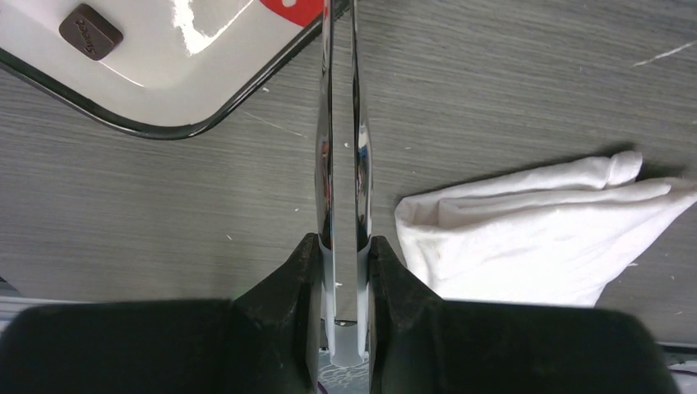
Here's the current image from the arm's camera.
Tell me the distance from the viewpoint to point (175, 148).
21.2 cm from the camera.
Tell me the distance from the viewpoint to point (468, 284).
29.8 cm from the camera.
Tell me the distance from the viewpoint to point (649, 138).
20.7 cm from the camera.
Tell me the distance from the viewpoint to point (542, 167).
22.4 cm from the camera.
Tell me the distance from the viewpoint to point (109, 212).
26.2 cm from the camera.
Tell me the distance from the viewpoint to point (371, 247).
12.3 cm from the camera.
